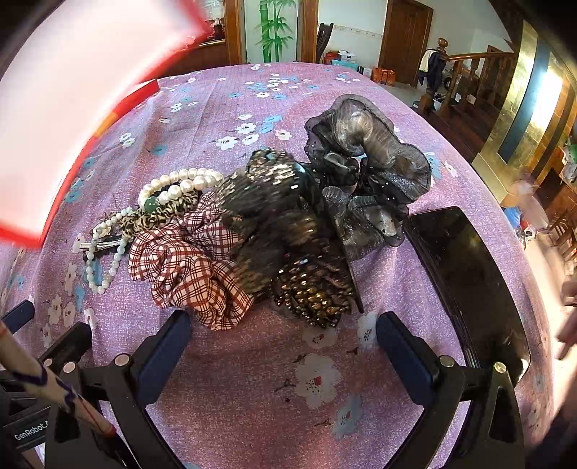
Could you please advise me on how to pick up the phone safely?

Please grip it gently by its long edges and avoid pressing on the screen.

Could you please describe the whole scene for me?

A group of hair accessories and beaded jewellery sits on a table covered with a floral cloth, with a phone lying to the right. Dark gripper fingers reach in from the bottom of the view. A room with a wooden stair railing can be seen in the background.

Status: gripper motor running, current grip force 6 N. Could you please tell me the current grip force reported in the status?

The reported grip force is 6 N.

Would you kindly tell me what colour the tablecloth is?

The tablecloth is light purple.

What's the depth to the black phone located at column 469, row 274?

Approx. 11.7 centimeters.

What's the depth to the grey organza scrunchie located at column 364, row 162?

Approx. 12.3 centimeters.

Pick the nearer of the sequined bow clip located at column 285, row 235 and the point at column 343, row 158.

The sequined bow clip located at column 285, row 235.

